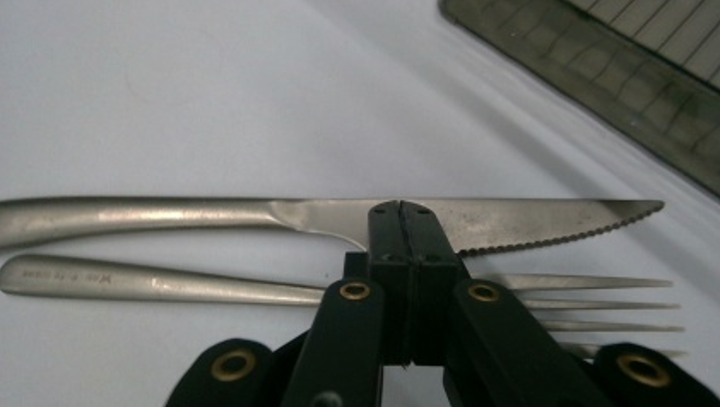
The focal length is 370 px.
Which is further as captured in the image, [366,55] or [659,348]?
[366,55]

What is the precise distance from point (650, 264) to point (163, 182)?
16.0 cm

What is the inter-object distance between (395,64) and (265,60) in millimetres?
51

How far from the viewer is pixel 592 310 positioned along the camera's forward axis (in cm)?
10.9

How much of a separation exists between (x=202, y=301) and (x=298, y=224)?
0.123 feet

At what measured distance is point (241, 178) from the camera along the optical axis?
12.8 centimetres

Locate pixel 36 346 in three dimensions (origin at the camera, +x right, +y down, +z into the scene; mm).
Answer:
(-97, 43, 111)

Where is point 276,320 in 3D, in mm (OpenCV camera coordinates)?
(-25, 35, 111)

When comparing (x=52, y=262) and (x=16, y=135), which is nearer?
(x=52, y=262)

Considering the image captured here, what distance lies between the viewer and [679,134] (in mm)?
115

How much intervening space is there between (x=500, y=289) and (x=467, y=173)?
64 millimetres

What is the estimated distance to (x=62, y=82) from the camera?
146 mm

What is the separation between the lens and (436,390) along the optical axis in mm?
101

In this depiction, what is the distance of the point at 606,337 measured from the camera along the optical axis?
0.349 feet

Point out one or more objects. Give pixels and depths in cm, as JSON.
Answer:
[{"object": "steel knife", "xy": [527, 223], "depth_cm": 11.8}, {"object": "steel fork", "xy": [153, 283], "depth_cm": 11.6}]

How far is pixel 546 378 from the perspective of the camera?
0.048 m

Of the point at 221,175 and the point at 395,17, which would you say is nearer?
the point at 221,175

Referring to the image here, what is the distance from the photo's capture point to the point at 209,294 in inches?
4.49
